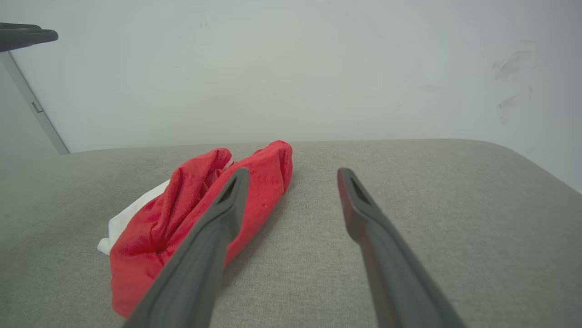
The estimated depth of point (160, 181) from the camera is 36.2 cm.
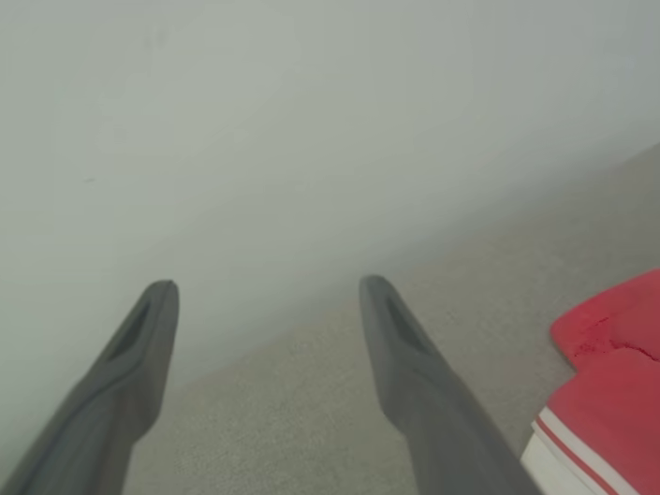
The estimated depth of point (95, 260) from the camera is 45.5 cm.
